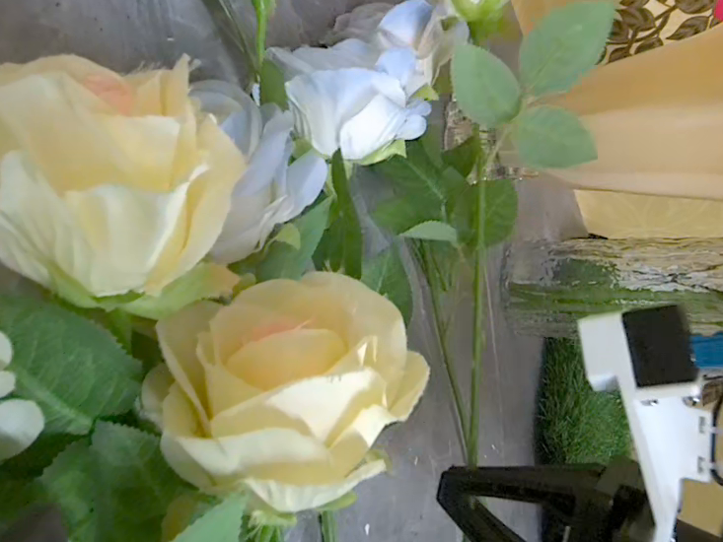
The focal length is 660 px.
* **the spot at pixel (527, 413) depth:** 608 mm
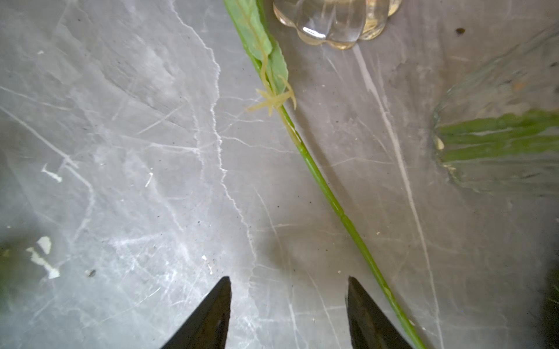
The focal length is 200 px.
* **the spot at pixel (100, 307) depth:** 118 mm
